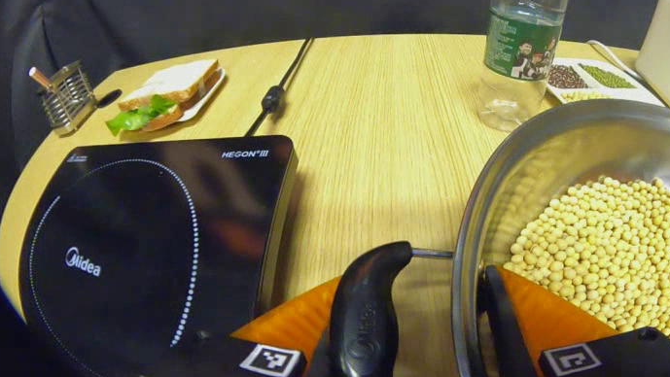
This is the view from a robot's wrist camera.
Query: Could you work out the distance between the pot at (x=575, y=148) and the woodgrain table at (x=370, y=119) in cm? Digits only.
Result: 19.0
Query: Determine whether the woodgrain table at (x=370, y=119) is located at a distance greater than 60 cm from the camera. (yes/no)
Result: no
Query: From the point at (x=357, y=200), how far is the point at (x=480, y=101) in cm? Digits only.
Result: 15.0
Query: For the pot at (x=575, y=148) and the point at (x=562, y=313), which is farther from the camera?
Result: pot at (x=575, y=148)
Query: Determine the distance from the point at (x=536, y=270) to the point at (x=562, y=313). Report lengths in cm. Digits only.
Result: 7.3
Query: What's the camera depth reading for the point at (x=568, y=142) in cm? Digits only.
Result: 14.5
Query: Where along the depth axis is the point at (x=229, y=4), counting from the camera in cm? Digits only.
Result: 47.1
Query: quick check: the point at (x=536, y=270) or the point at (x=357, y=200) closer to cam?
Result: point at (x=536, y=270)
